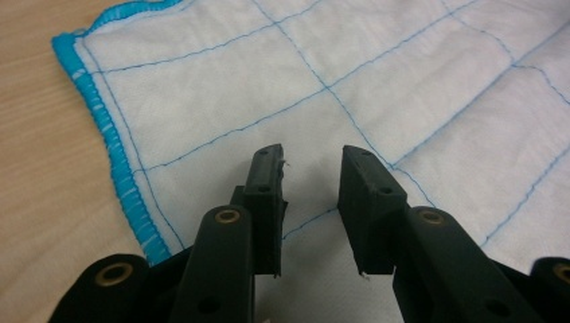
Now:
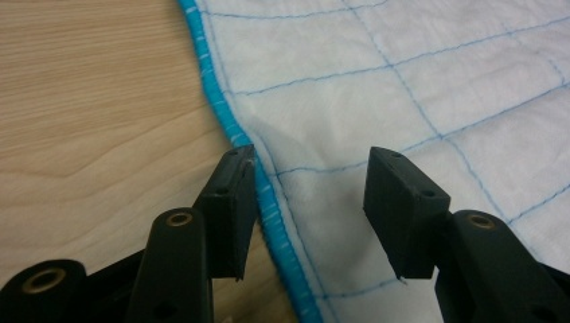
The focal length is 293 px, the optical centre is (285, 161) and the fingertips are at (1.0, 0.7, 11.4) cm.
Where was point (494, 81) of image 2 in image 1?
[442, 80]
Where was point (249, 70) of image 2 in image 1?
[162, 134]
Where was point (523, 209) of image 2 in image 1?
[489, 231]
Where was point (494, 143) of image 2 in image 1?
[448, 160]
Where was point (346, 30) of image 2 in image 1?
[271, 54]
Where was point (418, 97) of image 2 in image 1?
[361, 122]
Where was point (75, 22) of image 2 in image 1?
out of view
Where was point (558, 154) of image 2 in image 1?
[517, 155]
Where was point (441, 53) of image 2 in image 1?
[381, 58]
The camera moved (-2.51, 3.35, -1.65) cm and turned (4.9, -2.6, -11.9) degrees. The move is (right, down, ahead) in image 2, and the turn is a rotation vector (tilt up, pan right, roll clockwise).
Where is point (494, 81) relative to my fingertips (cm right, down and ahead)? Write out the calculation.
Same point in image 1: (442, 80)
Lens distortion: small
Without the rotation = (442, 80) rotated by (-4.9, 2.6, 11.9) degrees = (468, 140)
Parallax in y = 140 - 81 = 59 px
Pixels from centre = 140 - 161 = -21 px
Depth = (focal length × move down - pixels from centre × move ahead) / parallax = (293 × 3.35 - (-21) × (-1.65)) / 59 = (981.55 - 34.65) / 59 = 946.9 / 59 = 16.0 cm
Right of the camera ≈ 11.5 cm
Down from the camera ≈ -4.5 cm
Offset = (right, down, depth) - fingertips = (11.5, -4.5, 16.0) - (1.0, 0.7, 11.4) = (10.5, -5.2, 4.6) cm
Is that point where the fingertips would close? no
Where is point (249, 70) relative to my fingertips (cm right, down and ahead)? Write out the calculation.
Same point in image 1: (162, 134)
Lens distortion: small
Without the rotation = (162, 134) rotated by (-4.9, 2.6, 11.9) degrees = (184, 136)
Parallax in y = 136 - 70 = 66 px
Pixels from centre = 136 - 161 = -25 px
Depth = (focal length × move down - pixels from centre × move ahead) / parallax = (293 × 3.35 - (-25) × (-1.65)) / 66 = (981.55 - 41.25) / 66 = 940.3 / 66 = 14.2 cm
Right of the camera = (x - centre x) × depth / focal length = (249 - 285) × 14.2 / 293 = -1.7 cm
Down from the camera = (y - centre y) × depth / focal length = (70 - 161) × 14.2 / 293 = -4.4 cm
Offset = (right, down, depth) - fingertips = (-1.7, -4.4, 14.2) - (1.0, 0.7, 11.4) = (-2.7, -5.1, 2.8) cm
Is that point where the fingertips would close? no
